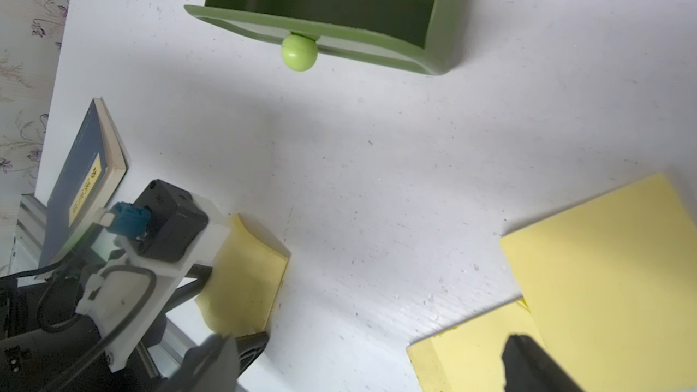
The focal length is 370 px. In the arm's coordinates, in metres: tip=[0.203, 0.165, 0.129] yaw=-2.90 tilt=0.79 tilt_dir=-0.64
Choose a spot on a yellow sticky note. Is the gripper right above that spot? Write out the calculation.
Yellow sticky note: at (647, 326)
Spot straight below the gripper: (488, 271)
Error right in the picture ≈ 0.068 m
Error up in the picture ≈ -0.014 m
Picture right, in the arm's axes = (cos(yaw), sin(yaw)) = (cos(-2.90), sin(-2.90)) = (-0.971, -0.239)
Picture up, in the arm's axes = (-sin(yaw), cos(yaw)) = (0.239, -0.971)
Move = error right × picture right + error up × picture up = 0.068 × (-0.971, -0.239) + (-0.014) × (0.239, -0.971) = (-0.069, -0.003) m
New position = tip + move = (0.203, 0.165) + (-0.069, -0.003) = (0.134, 0.162) m
Distance to move = √((-0.069)² + (-0.003)²) = 0.069 m
Lined up (within 0.02 m)? 0.069 ≥ 0.02, so no
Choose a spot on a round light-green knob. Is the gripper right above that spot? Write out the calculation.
Round light-green knob: at (298, 46)
Spot straight below the gripper: (488, 271)
Error right in the picture ≈ -0.097 m
Error up in the picture ≈ 0.124 m
Picture right, in the arm's axes = (cos(yaw), sin(yaw)) = (cos(-2.90), sin(-2.90)) = (-0.971, -0.239)
Picture up, in the arm's axes = (-sin(yaw), cos(yaw)) = (0.239, -0.971)
Move = error right × picture right + error up × picture up = -0.097 × (-0.971, -0.239) + 0.124 × (0.239, -0.971) = (0.124, -0.097) m
New position = tip + move = (0.203, 0.165) + (0.124, -0.097) = (0.327, 0.068) m
Distance to move = √(0.124² + (-0.097)²) = 0.157 m
Lined up (within 0.02 m)? 0.157 ≥ 0.02, so no
